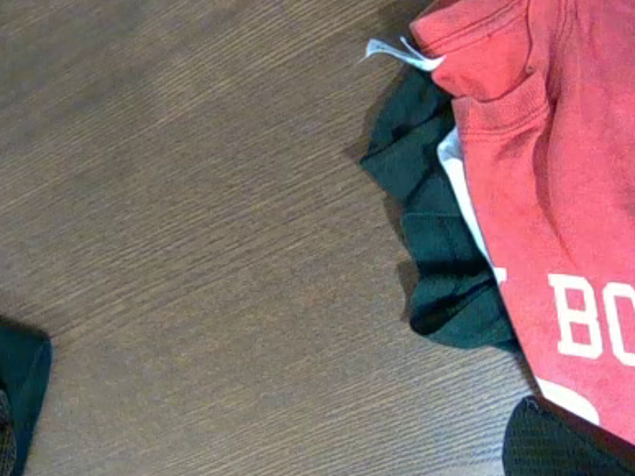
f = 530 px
The Euclidean distance from the gripper fingertips to the dark garment @ (456,315) is 8.6 in.
Measured at the fingertips, my distance to the T-shirt @ (611,71) is 10.8 in.
